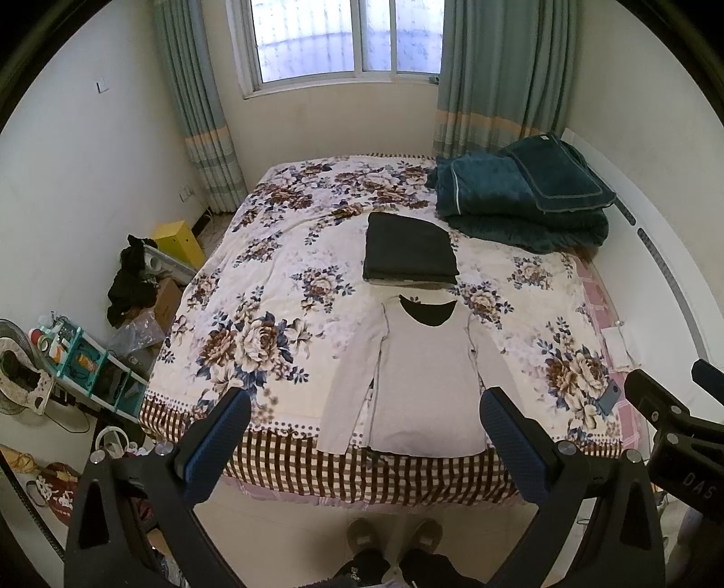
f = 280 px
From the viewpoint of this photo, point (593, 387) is 689 millimetres away.
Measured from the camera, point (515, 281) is 941 millimetres away.
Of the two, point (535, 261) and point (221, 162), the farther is point (221, 162).
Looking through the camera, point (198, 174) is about 1841 millimetres away.
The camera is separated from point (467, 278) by 953 millimetres.
